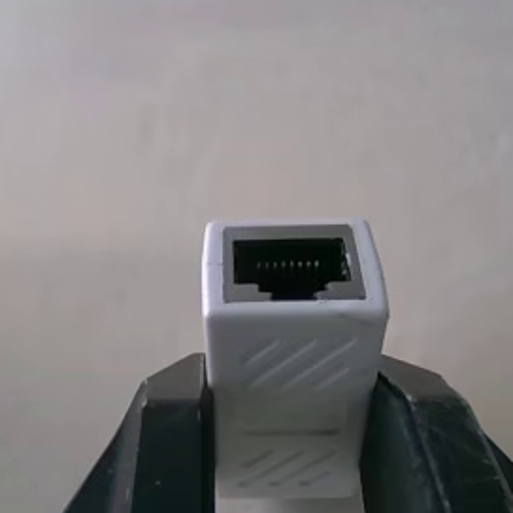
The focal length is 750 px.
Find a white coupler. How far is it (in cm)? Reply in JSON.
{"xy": [291, 310], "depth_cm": 8.0}
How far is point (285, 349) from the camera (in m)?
0.084
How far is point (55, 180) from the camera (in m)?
0.138
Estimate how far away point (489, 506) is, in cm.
6.6
